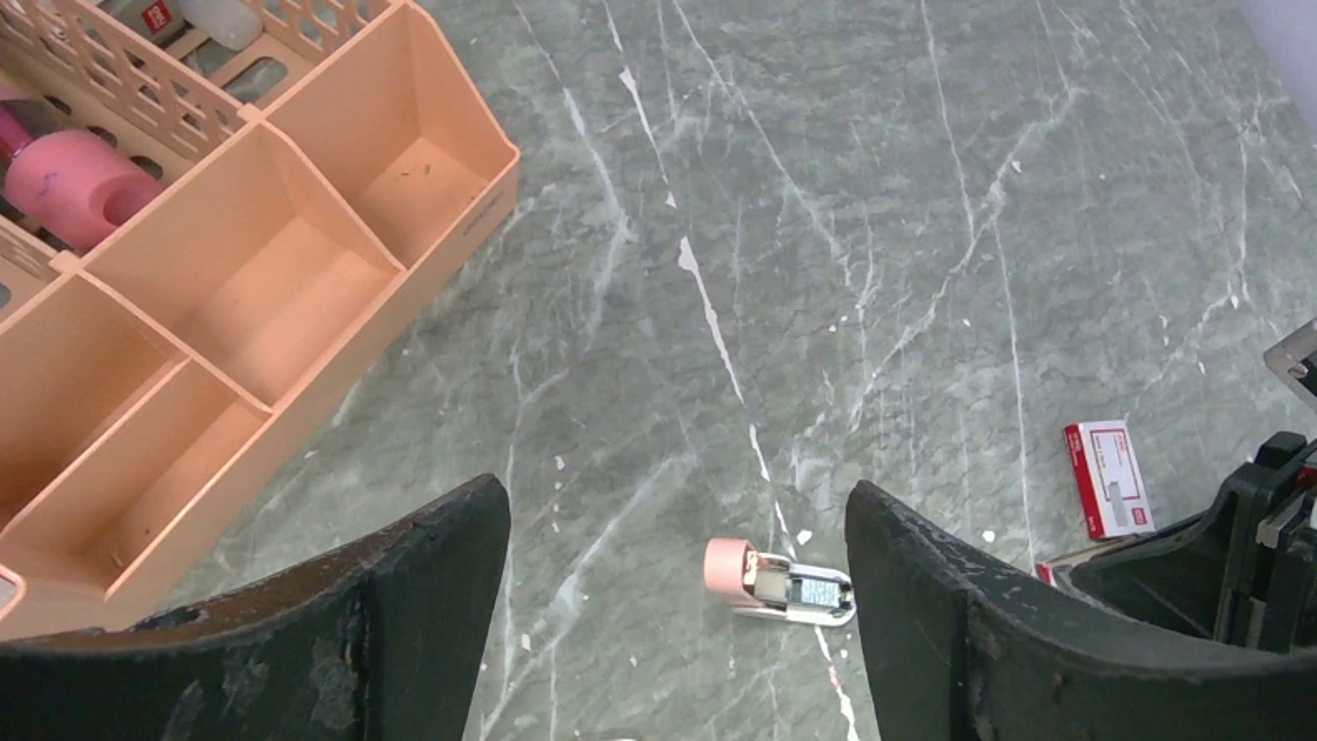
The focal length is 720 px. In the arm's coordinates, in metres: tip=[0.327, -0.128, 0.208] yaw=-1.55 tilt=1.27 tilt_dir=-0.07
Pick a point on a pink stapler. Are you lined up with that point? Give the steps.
Pink stapler: pixel (771, 586)
Where the gripper would land if it went straight down: (568, 591)
Offset right in the image ≈ 0.091 m
Offset up in the image ≈ 0.004 m
Image right, in the arm's axes = (cos(yaw), sin(yaw)) = (cos(-1.55), sin(-1.55)) = (0.021, -1.000)
Image up, in the arm's axes = (-sin(yaw), cos(yaw)) = (1.000, 0.021)
Move = offset right × image right + offset up × image up = 0.091 × (0.021, -1.000) + 0.004 × (1.000, 0.021) = (0.006, -0.091) m
Goal = tip + move = (0.327, -0.128) + (0.006, -0.091) = (0.333, -0.219) m
Distance to move = √(0.006² + (-0.091)²) = 0.091 m
Lined up (within 0.02 m)? 0.091 ≥ 0.02, so no
